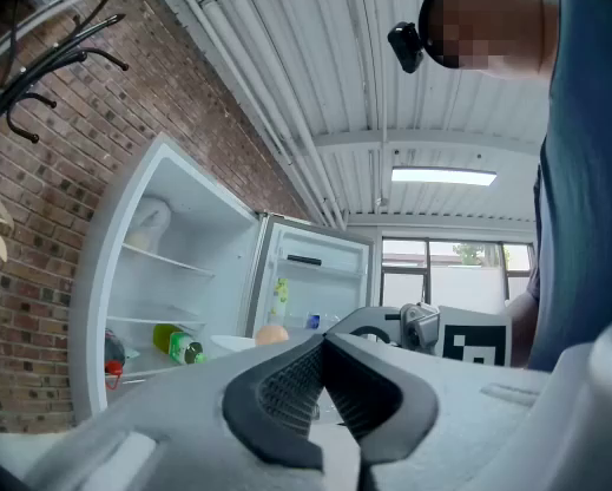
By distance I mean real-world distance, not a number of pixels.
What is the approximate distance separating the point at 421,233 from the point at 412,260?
1.958 ft

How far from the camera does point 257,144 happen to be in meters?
1.610

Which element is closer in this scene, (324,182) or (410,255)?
(324,182)

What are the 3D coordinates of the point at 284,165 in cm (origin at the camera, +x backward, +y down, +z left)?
(-204.7, -95.4, 26.7)

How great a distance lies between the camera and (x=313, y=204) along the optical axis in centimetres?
271.1

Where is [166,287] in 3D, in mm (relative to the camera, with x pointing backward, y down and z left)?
(-737, 192, 662)

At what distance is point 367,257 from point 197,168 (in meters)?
0.707

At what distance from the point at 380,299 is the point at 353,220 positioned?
66.83 inches

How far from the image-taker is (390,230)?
3351mm

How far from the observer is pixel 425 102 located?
1.227 meters

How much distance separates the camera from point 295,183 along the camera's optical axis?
2354mm

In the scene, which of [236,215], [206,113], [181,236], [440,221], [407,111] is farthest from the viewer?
[440,221]

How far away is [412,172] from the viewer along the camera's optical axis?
5.270ft

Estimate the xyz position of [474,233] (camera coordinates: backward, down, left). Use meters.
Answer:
(-2.669, -0.270, -3.387)

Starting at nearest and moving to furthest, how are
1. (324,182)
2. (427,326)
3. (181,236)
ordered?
(427,326)
(181,236)
(324,182)

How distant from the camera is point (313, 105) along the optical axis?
1562mm

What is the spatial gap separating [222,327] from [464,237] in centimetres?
427.6

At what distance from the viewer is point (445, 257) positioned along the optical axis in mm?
2995

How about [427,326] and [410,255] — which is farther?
[410,255]

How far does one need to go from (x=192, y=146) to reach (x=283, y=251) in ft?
3.164

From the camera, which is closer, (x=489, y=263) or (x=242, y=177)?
(x=242, y=177)

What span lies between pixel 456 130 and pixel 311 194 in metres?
2.029

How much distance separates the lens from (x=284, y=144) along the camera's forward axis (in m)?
1.722
